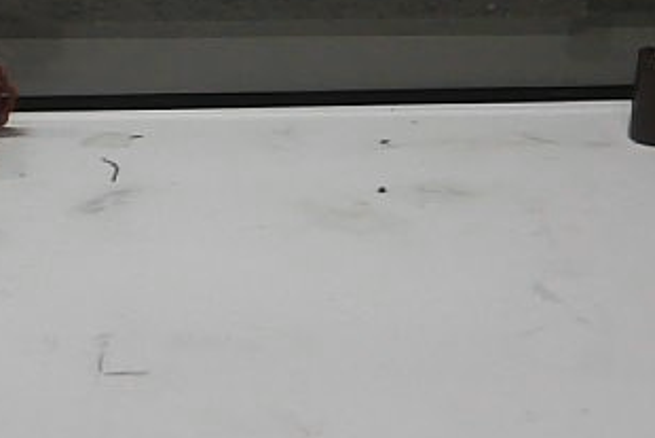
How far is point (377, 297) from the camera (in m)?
0.45
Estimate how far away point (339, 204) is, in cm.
53.8
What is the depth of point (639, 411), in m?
0.38
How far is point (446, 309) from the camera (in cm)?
44.4
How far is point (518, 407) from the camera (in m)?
0.38
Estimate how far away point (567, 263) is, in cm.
47.6
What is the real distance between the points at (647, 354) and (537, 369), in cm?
4.7
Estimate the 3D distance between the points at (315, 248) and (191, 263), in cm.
6.0
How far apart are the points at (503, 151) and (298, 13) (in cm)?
14.9
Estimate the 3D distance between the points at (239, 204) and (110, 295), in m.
0.10
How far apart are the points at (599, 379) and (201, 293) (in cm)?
17.3
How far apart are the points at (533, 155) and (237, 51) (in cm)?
19.8
